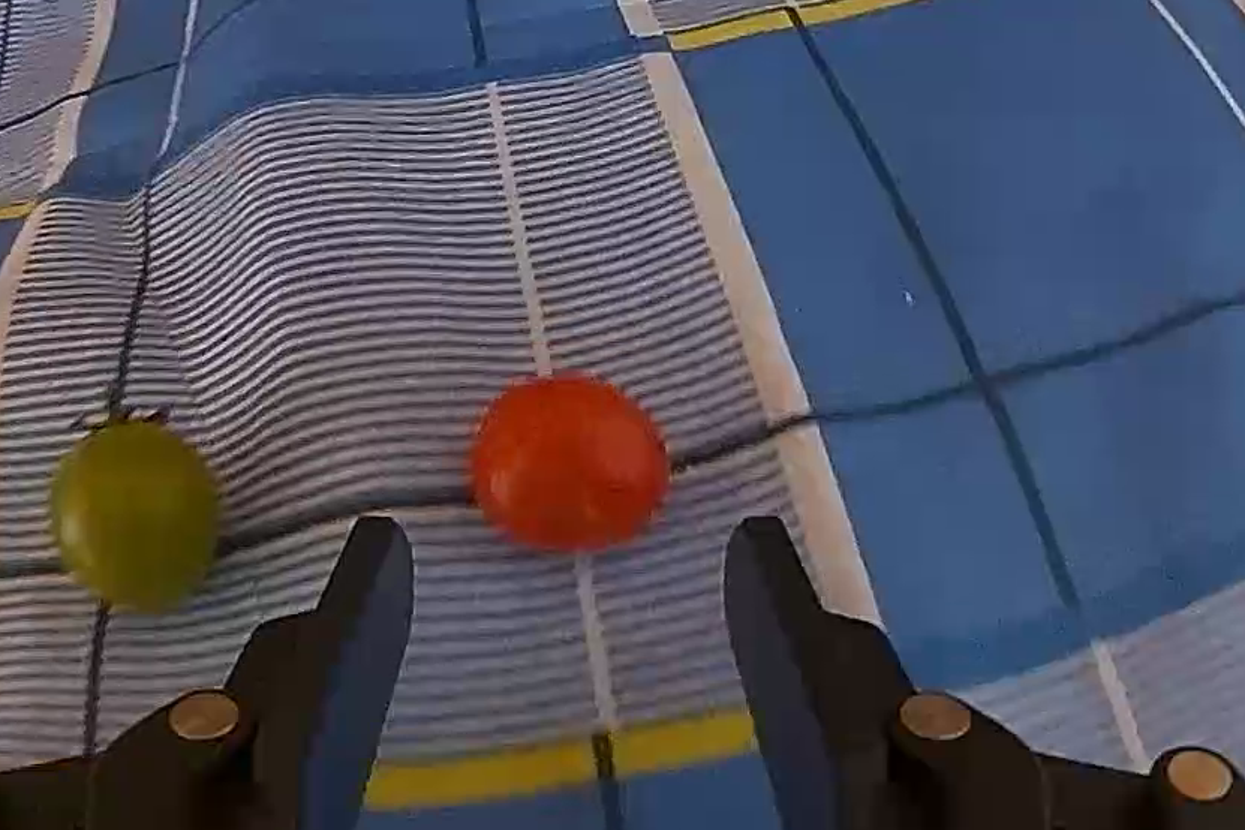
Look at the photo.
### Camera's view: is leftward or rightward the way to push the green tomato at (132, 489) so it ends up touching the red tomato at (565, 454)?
rightward

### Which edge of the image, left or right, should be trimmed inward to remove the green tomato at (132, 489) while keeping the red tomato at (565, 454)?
left

